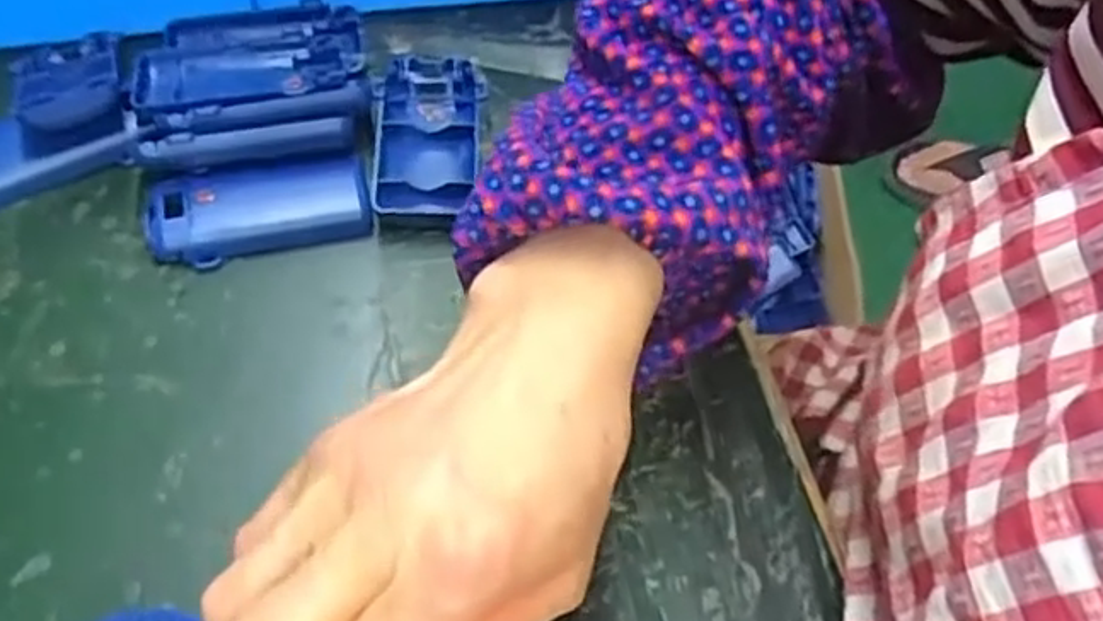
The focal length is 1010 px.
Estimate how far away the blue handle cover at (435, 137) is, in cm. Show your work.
Opposite edges: (431, 56), (425, 219)
True span ≈ 7.6 cm
Span in the image = √((431 − 425)² + (219 − 56)²) = 163 px
Distance from the camera = focal length × true span ÷ span in the image = 1010 × 7.6 ÷ 163 = 47.1 cm
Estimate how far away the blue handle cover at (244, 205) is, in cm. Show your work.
Opposite edges: (144, 231), (369, 196)
True span ≈ 9.8 cm
Span in the image = √((369 − 144)² + (231 − 196)²) = 228 px
Distance from the camera = focal length × true span ÷ span in the image = 1010 × 9.8 ÷ 228 = 43.4 cm
